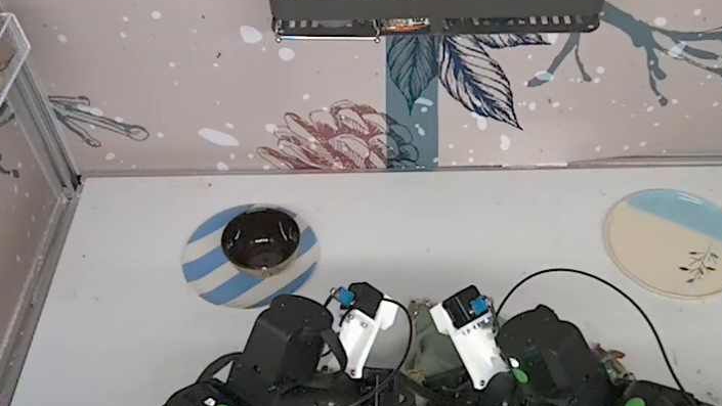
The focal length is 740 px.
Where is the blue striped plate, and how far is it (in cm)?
(240, 256), 109.1 cm
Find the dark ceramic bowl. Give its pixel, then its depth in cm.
(258, 239), 109.5 cm
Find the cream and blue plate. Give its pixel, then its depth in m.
(660, 239), 1.131 m
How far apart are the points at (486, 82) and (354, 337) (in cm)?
61.7
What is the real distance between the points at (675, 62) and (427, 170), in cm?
42.9
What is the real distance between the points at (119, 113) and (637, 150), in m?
0.869
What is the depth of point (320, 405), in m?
0.668
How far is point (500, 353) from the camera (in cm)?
62.9
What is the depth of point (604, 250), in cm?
112.8
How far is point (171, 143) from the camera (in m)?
1.239
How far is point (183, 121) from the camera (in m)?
1.211
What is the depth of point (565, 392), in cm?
61.5
